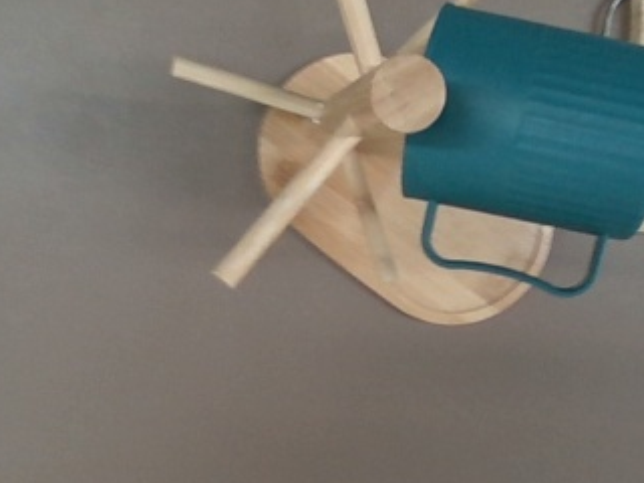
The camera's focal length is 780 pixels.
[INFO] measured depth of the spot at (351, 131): 30 cm
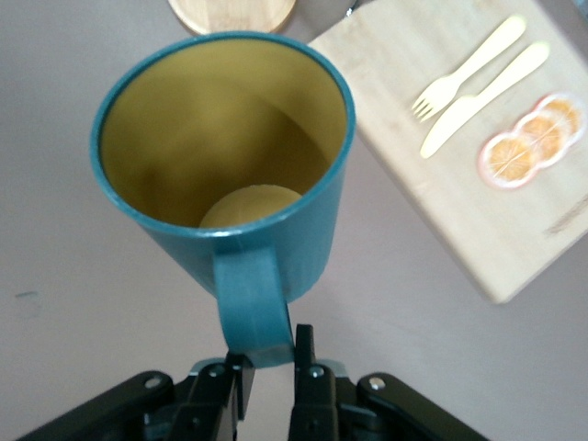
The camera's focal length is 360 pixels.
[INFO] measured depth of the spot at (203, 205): 18 cm
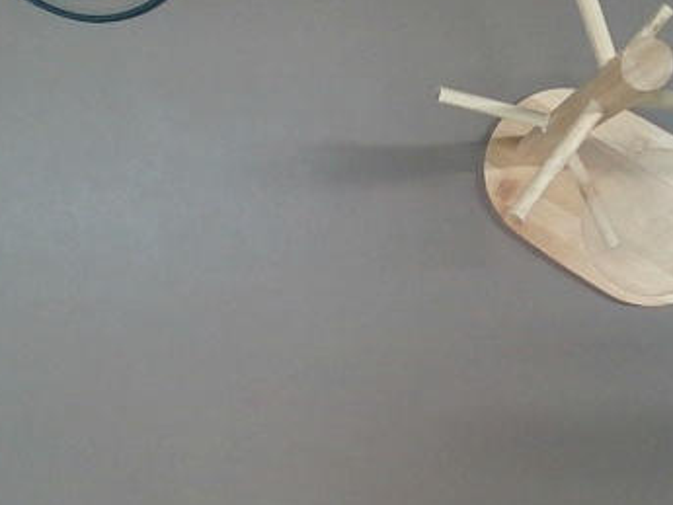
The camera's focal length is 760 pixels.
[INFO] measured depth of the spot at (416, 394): 63 cm
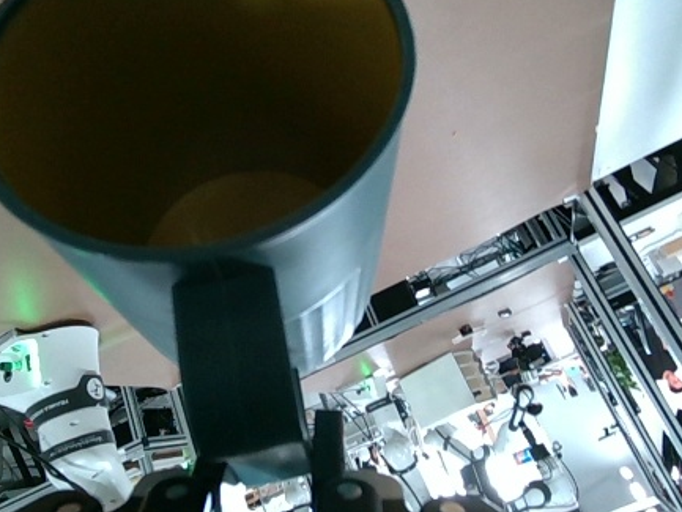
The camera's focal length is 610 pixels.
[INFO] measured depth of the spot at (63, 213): 14 cm
